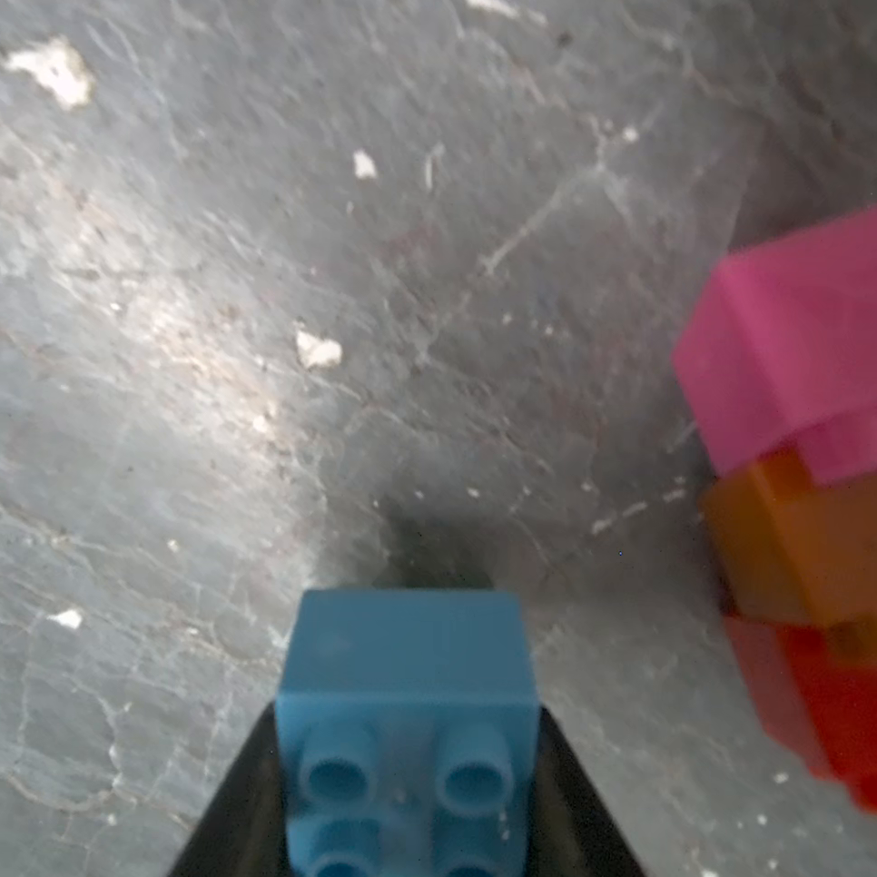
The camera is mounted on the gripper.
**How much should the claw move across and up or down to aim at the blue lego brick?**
Left: 1 mm, then up: 24 mm.

